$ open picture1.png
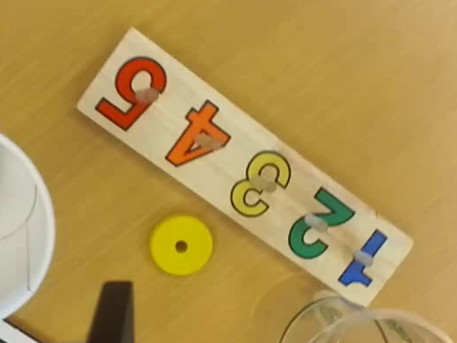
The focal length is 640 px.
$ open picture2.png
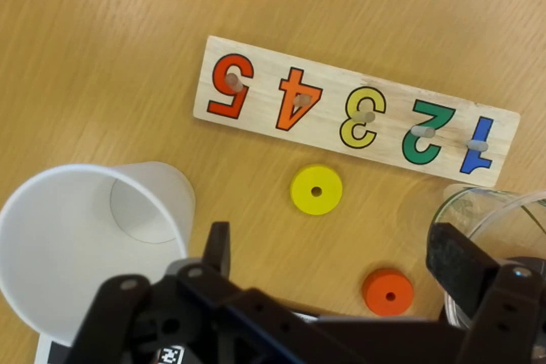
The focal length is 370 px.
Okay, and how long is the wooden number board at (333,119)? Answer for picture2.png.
Roughly 0.215 m at its longest.

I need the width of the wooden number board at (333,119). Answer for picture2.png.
The wooden number board at (333,119): about 0.053 m.

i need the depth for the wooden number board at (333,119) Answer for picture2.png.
Estimated at 0.249 m.

